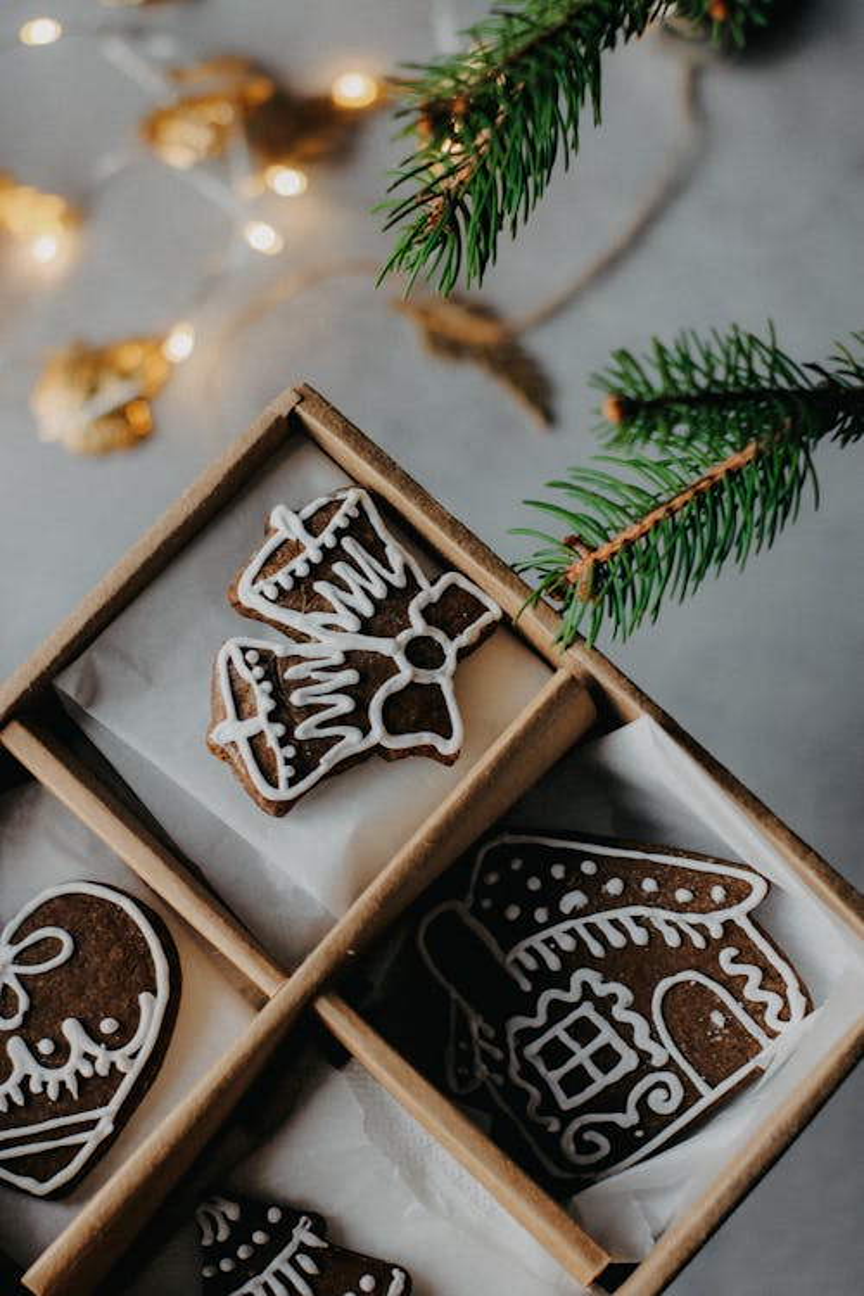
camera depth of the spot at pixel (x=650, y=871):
457 millimeters
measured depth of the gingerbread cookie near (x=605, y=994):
452 millimeters
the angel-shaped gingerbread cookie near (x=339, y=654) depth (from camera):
446 millimeters
